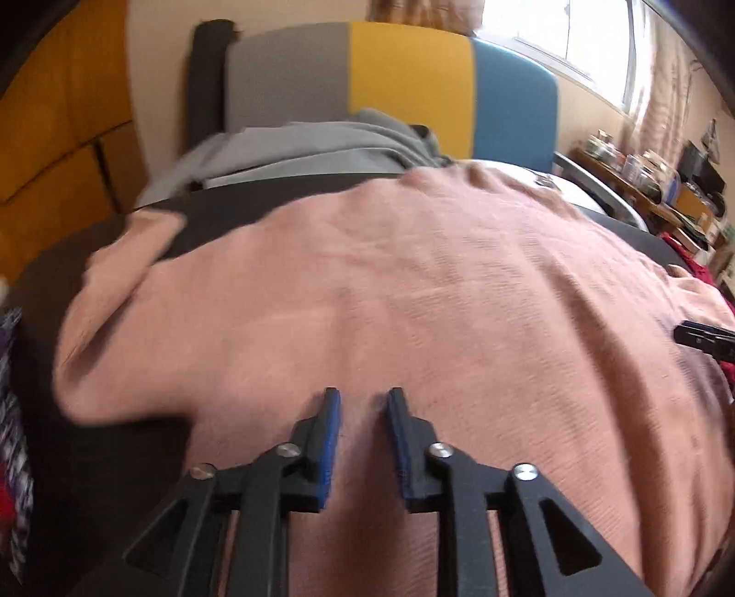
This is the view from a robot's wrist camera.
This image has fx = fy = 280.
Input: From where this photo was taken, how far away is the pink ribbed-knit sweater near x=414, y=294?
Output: ~16.0 cm
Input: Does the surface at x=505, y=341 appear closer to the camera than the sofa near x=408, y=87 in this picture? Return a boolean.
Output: True
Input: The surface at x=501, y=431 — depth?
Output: ~10.9 cm
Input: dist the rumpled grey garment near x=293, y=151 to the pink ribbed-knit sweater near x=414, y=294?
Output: ~51.6 cm
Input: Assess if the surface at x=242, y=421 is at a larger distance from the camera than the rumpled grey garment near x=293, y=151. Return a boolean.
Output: False
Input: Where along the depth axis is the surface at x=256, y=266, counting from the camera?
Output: ~17.3 cm
